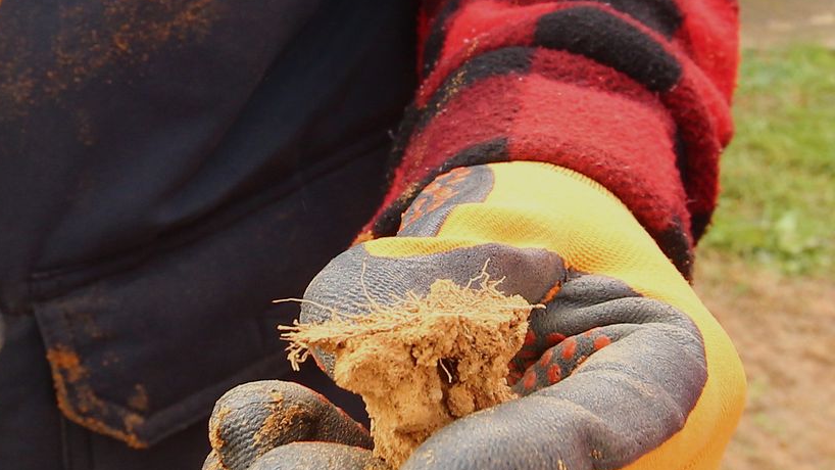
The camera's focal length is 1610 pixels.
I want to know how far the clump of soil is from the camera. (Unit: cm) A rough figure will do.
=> 33 cm
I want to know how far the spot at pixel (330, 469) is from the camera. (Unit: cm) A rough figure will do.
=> 33 cm
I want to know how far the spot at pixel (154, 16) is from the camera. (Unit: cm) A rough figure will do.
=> 41 cm
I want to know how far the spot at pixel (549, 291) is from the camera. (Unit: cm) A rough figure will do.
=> 36 cm
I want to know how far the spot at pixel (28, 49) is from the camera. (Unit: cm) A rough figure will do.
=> 40 cm
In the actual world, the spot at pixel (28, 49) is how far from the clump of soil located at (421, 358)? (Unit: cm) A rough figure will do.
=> 13 cm
